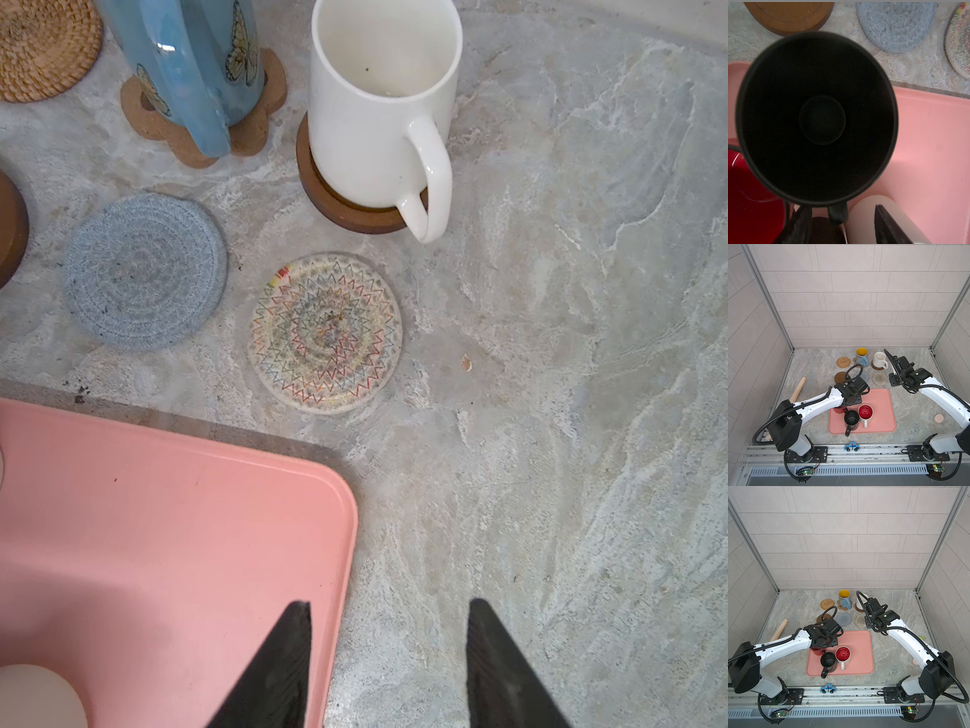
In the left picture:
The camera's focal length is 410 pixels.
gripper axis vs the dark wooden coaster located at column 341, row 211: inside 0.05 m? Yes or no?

No.

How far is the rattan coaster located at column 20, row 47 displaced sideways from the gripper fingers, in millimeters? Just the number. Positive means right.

-252

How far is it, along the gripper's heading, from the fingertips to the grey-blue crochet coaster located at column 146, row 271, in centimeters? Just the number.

22.3

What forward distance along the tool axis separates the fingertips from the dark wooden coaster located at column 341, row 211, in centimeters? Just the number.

25.4

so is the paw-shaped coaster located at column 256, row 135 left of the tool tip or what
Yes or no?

Yes.

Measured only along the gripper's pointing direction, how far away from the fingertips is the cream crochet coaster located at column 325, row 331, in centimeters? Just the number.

21.0

